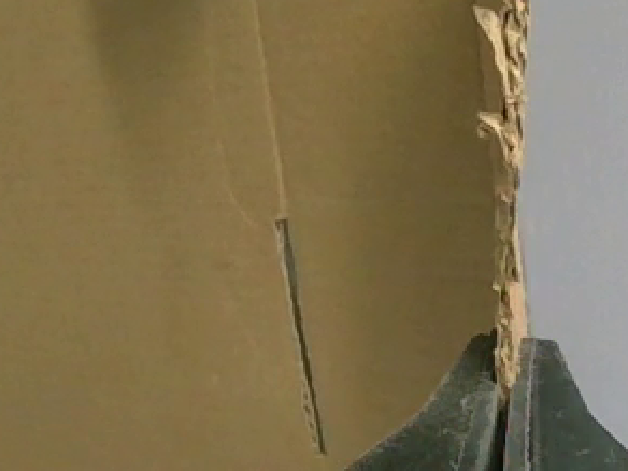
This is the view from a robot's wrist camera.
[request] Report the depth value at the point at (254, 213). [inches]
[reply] About 8.5 inches
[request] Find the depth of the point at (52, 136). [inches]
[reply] About 9.2 inches
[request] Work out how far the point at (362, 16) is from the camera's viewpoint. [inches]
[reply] About 7.3 inches
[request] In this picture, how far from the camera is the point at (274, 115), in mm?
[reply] About 207 millimeters
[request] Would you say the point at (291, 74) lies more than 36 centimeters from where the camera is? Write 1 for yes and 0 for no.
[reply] 0
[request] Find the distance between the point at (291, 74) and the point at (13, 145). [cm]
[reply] About 7.4 centimeters
